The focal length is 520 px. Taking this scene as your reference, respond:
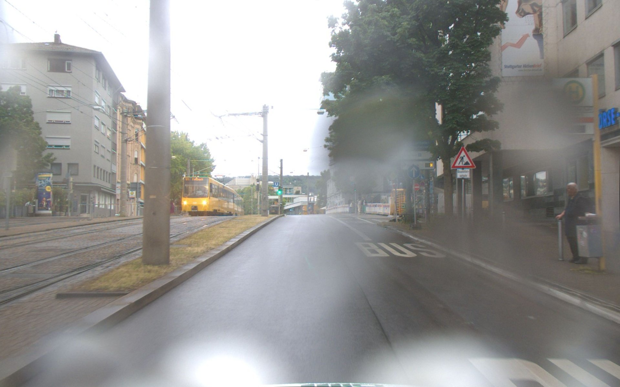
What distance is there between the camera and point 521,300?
7.42 meters

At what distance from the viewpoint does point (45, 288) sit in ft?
25.9

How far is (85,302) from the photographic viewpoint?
669 centimetres

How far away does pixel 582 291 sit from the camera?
7571 mm

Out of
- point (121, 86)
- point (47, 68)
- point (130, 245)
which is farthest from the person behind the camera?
point (121, 86)

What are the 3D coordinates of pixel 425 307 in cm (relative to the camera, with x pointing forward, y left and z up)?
(2666, -563, -571)

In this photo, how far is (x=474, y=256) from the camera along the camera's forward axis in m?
12.5

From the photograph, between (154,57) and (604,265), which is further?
(154,57)

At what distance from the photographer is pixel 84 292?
23.6 feet

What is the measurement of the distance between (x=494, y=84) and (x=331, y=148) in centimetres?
5019

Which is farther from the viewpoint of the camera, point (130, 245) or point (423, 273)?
point (130, 245)

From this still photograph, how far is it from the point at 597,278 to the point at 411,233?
1174cm

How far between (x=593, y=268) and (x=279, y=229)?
13944 mm

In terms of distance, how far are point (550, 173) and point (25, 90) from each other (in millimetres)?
53765

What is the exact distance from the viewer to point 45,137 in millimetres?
56286

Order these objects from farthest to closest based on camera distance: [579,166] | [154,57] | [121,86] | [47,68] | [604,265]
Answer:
[121,86]
[47,68]
[579,166]
[154,57]
[604,265]

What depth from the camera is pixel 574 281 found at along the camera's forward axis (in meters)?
7.93

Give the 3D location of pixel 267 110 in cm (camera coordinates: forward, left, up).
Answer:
(3794, 348, 552)

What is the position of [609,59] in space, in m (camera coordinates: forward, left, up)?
(18.31, -10.33, 4.38)

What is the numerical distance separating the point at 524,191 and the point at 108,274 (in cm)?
2430

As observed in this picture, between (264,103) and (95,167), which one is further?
(95,167)

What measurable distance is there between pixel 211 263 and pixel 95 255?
9.95 feet

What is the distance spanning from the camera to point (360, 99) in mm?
19696
